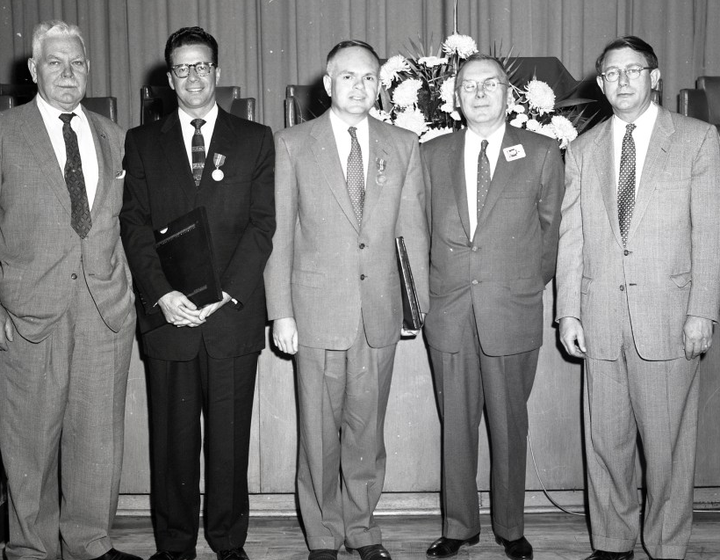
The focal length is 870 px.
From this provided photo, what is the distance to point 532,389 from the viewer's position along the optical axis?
3.42 m

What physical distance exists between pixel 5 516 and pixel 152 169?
146 cm

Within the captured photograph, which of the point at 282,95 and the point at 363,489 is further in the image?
the point at 282,95

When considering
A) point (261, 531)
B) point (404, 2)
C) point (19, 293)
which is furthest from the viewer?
point (404, 2)

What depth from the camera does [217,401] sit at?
286 centimetres

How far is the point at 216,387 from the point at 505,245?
3.46 feet

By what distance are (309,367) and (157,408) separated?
0.52 metres

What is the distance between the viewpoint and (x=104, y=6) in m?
7.52

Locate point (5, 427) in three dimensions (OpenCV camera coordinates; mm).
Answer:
(-1144, 476, 2781)

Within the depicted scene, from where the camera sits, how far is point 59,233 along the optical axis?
273cm

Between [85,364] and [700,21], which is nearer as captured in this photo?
[85,364]

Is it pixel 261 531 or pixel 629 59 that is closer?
pixel 629 59

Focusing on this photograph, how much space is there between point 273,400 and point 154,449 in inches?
25.6

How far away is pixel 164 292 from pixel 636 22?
19.9ft

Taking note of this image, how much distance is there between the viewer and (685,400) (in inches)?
112

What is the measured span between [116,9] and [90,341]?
18.0 ft

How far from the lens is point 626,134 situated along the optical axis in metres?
2.85

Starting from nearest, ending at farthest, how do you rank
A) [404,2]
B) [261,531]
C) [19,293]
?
[19,293] < [261,531] < [404,2]

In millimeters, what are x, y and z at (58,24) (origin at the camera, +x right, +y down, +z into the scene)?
(-954, -809, 2738)

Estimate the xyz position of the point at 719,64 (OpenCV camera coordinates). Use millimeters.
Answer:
(3101, -1856, 7634)

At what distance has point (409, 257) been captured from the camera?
2.88m

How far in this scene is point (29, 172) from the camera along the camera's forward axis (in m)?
2.71

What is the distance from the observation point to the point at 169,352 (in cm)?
279
